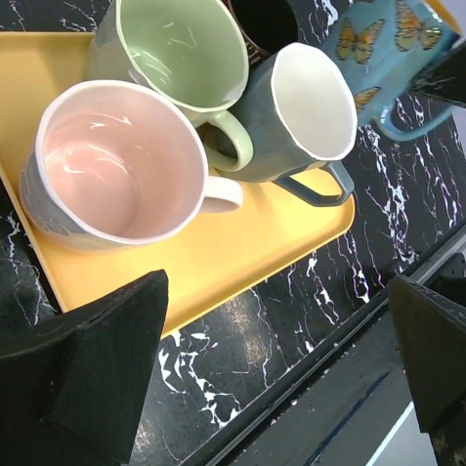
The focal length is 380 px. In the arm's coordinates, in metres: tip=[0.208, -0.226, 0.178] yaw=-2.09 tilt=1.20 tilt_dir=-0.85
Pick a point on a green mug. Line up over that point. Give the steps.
Green mug: at (176, 46)
Where the gripper would land: (131, 296)
Error right in the image ≈ -0.003 m
Error up in the image ≈ 0.178 m
Image right, in the arm's axes = (cos(yaw), sin(yaw)) = (cos(-2.09), sin(-2.09)) = (-0.496, -0.868)
Image up, in the arm's axes = (-sin(yaw), cos(yaw)) = (0.868, -0.496)
Move = error right × image right + error up × image up = -0.003 × (-0.496, -0.868) + 0.178 × (0.868, -0.496) = (0.156, -0.086) m
New position = tip + move = (0.208, -0.226) + (0.156, -0.086) = (0.364, -0.312) m
Length of the move = √(0.156² + (-0.086)²) = 0.178 m
Lined up already (within 0.02 m)? 0.178 ≥ 0.02, so no
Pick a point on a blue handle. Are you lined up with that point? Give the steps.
Blue handle: at (384, 121)
Where the gripper would land: (131, 296)
Error right in the image ≈ 0.187 m
Error up in the image ≈ 0.169 m
Image right, in the arm's axes = (cos(yaw), sin(yaw)) = (cos(-2.09), sin(-2.09)) = (-0.496, -0.868)
Image up, in the arm's axes = (-sin(yaw), cos(yaw)) = (0.868, -0.496)
Move = error right × image right + error up × image up = 0.187 × (-0.496, -0.868) + 0.169 × (0.868, -0.496) = (0.054, -0.246) m
New position = tip + move = (0.208, -0.226) + (0.054, -0.246) = (0.262, -0.472) m
Length of the move = √(0.054² + (-0.246)²) = 0.252 m
Lined up (within 0.02 m)? 0.252 ≥ 0.02, so no
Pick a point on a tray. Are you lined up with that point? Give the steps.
Tray: at (226, 253)
Where the gripper would land: (131, 296)
Error right in the image ≈ 0.076 m
Error up in the image ≈ 0.041 m
Image right, in the arm's axes = (cos(yaw), sin(yaw)) = (cos(-2.09), sin(-2.09)) = (-0.496, -0.868)
Image up, in the arm's axes = (-sin(yaw), cos(yaw)) = (0.868, -0.496)
Move = error right × image right + error up × image up = 0.076 × (-0.496, -0.868) + 0.041 × (0.868, -0.496) = (-0.002, -0.086) m
New position = tip + move = (0.208, -0.226) + (-0.002, -0.086) = (0.206, -0.312) m
Length of the move = √((-0.002)² + (-0.086)²) = 0.086 m
Lined up (within 0.02 m)? 0.086 ≥ 0.02, so no
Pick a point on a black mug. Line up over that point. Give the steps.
Black mug: at (265, 19)
Where the gripper would land: (131, 296)
Error right in the image ≈ 0.057 m
Error up in the image ≈ 0.218 m
Image right, in the arm's axes = (cos(yaw), sin(yaw)) = (cos(-2.09), sin(-2.09)) = (-0.496, -0.868)
Image up, in the arm's axes = (-sin(yaw), cos(yaw)) = (0.868, -0.496)
Move = error right × image right + error up × image up = 0.057 × (-0.496, -0.868) + 0.218 × (0.868, -0.496) = (0.161, -0.158) m
New position = tip + move = (0.208, -0.226) + (0.161, -0.158) = (0.369, -0.384) m
Length of the move = √(0.161² + (-0.158)²) = 0.226 m
Lined up already (within 0.02 m)? 0.226 ≥ 0.02, so no
